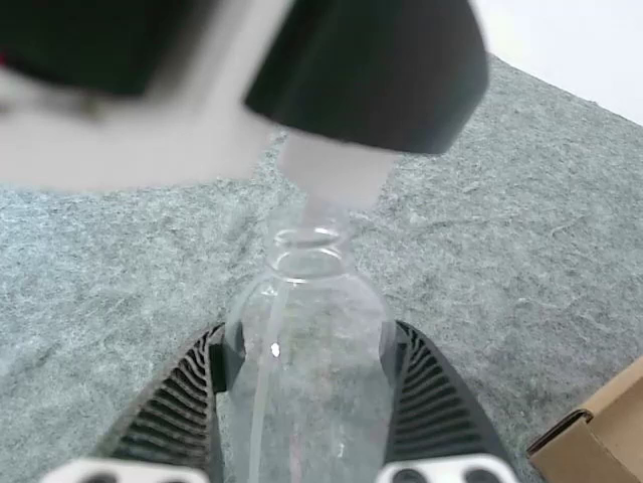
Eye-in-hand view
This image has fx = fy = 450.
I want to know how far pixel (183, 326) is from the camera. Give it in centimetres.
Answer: 21.8 centimetres
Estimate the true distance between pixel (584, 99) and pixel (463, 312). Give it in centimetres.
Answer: 24.8 centimetres
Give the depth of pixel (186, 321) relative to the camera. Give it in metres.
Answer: 0.220 metres
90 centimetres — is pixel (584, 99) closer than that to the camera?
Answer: Yes
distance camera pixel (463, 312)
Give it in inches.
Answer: 9.1 inches
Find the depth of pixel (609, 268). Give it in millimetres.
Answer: 254 millimetres
